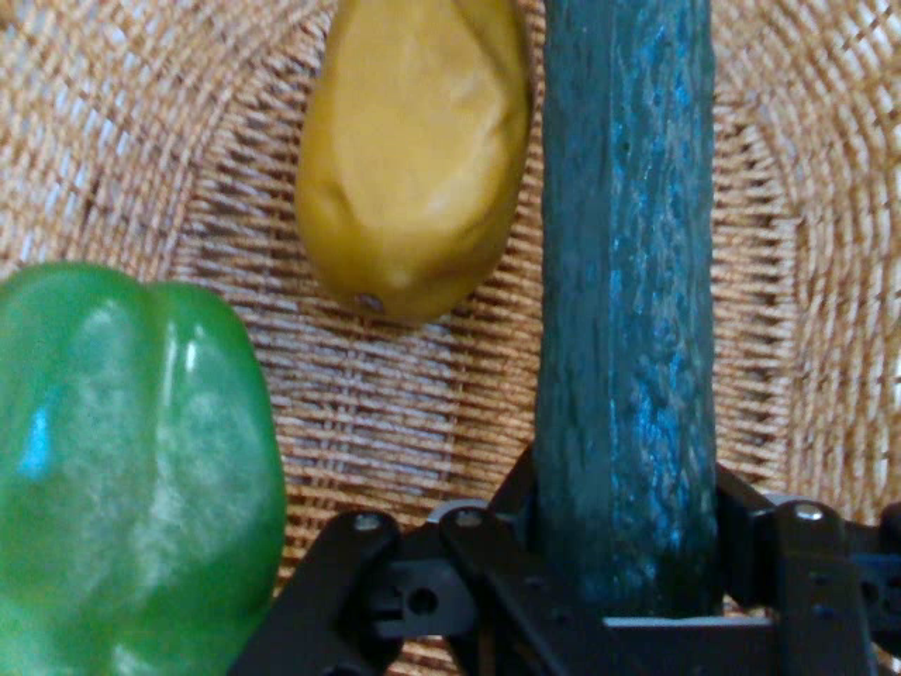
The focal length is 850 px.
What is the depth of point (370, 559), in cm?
12.4
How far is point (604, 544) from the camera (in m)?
0.145
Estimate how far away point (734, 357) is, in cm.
23.7
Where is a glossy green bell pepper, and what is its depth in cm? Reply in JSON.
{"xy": [128, 465], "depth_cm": 15.6}
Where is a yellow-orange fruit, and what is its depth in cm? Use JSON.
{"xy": [410, 155], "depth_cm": 18.4}
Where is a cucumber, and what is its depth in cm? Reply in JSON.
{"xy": [627, 297], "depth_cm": 14.9}
